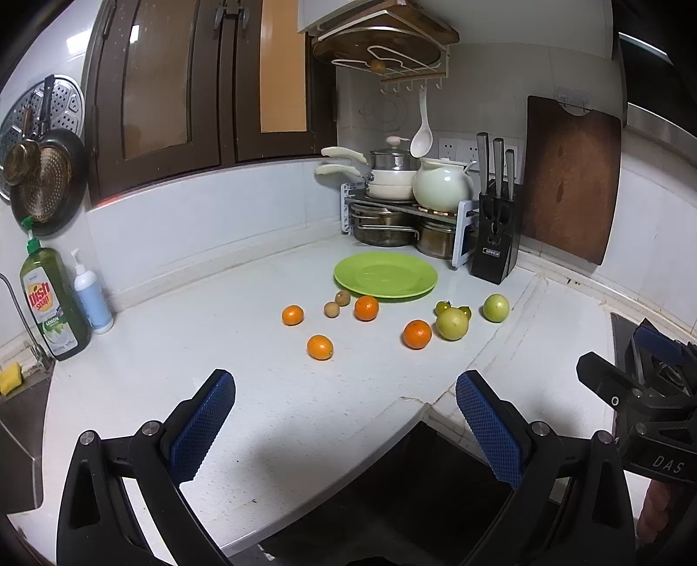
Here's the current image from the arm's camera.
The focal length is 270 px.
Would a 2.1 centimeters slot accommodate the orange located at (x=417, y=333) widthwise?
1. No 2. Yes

1

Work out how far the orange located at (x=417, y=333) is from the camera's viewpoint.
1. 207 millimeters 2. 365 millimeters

2

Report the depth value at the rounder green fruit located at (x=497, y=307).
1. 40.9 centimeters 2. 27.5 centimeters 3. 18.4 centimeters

1

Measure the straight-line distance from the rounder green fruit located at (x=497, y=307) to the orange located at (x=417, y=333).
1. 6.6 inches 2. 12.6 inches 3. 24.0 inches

1

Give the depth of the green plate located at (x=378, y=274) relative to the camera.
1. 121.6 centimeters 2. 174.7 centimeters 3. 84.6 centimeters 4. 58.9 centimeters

4

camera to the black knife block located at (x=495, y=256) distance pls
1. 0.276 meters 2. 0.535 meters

2

